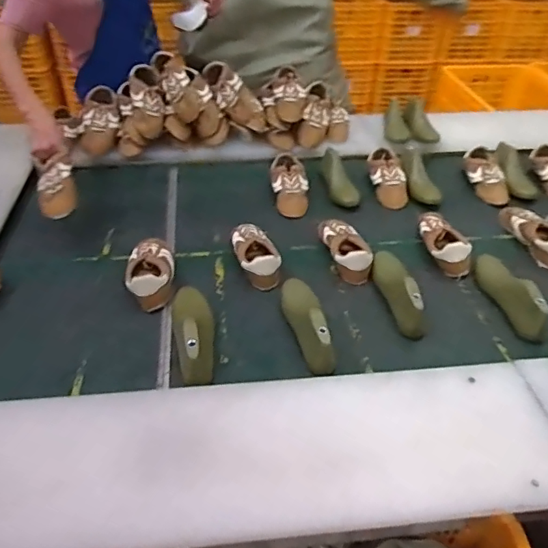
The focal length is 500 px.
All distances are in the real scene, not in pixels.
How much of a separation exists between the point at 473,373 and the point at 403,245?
42.4cm

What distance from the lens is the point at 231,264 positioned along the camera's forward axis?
3.691 ft

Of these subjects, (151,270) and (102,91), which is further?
(102,91)

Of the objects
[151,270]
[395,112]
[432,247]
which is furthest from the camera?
[395,112]

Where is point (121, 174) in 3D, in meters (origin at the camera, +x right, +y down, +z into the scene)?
(-0.425, -0.277, 1.392)

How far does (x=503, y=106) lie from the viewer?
2430mm

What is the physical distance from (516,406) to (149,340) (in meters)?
0.65

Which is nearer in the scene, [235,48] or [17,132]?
[17,132]

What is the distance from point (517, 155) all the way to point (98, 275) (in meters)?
1.21

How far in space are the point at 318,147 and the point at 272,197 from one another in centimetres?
29.0

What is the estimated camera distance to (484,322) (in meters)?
1.00

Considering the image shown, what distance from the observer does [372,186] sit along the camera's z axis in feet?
4.60

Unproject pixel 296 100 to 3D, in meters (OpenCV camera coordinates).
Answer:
(0.067, -0.512, 1.474)

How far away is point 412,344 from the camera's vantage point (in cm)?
98.0

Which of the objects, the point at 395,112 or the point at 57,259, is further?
the point at 395,112

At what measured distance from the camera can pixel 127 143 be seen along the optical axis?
141.0 centimetres

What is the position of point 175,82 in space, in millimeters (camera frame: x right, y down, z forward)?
(-273, -534, 1394)

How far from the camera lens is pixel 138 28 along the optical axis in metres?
1.46

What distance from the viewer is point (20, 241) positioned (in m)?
1.07

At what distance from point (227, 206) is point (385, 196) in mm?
424

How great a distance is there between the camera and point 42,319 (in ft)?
3.02

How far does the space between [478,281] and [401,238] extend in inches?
9.10

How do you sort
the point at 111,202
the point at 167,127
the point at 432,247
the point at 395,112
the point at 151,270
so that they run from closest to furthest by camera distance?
the point at 151,270 < the point at 432,247 < the point at 111,202 < the point at 167,127 < the point at 395,112
